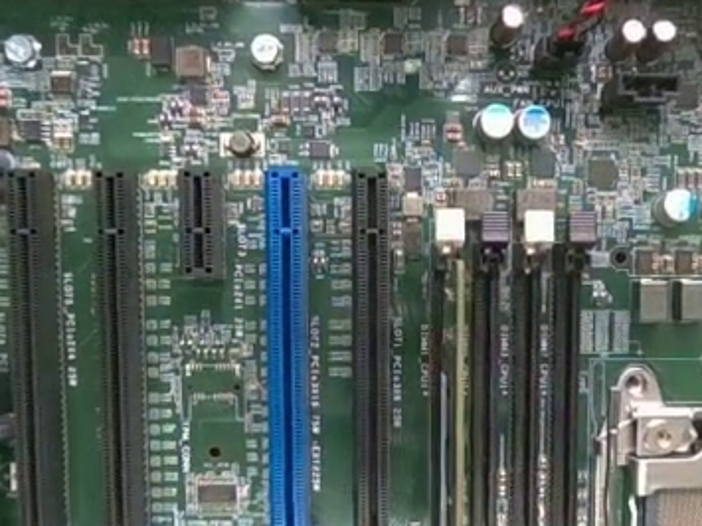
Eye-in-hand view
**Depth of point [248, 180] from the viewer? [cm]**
around 19.7 cm

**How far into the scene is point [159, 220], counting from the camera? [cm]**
around 19.8 cm

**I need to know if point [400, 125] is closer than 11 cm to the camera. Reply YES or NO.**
NO

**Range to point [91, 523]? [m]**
around 0.199 m

